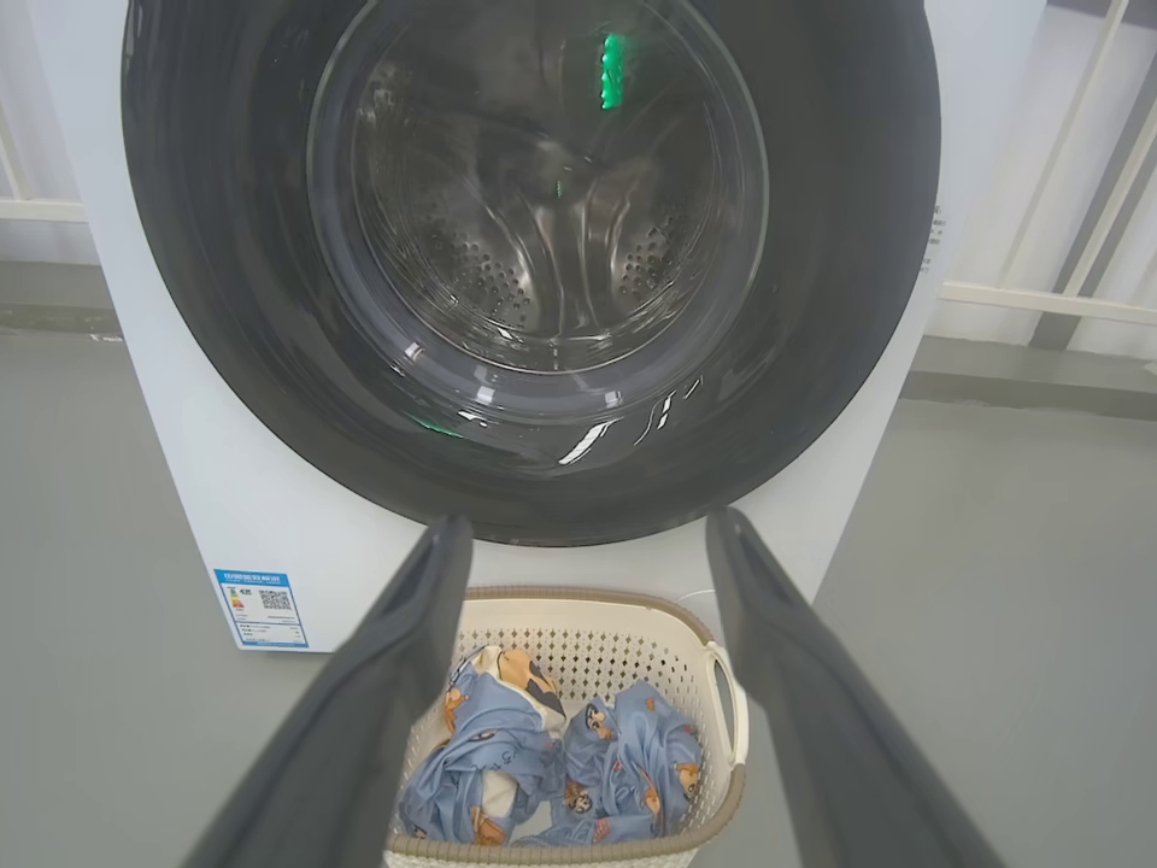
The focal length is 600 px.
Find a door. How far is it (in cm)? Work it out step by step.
Location: (847, 303)
Opposite edges: (160, 273), (918, 273)
Size in pixels = 918 - 160 = 758 px
Physical size: about 46.6 cm
Distance = focal length * physical size / size in pixels = 600 * 46.6 / 758 = 36.9 cm
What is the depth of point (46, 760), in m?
0.505
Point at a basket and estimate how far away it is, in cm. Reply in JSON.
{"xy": [606, 603], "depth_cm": 56.2}
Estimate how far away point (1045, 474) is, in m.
1.056
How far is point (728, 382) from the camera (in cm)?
43.5
